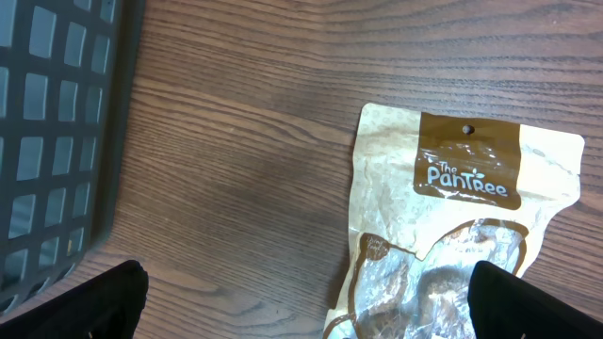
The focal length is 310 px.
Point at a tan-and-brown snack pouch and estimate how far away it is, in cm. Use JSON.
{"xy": [465, 180], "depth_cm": 20.9}
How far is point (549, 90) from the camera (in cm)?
21.6
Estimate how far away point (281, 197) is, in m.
0.257
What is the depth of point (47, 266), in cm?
21.0
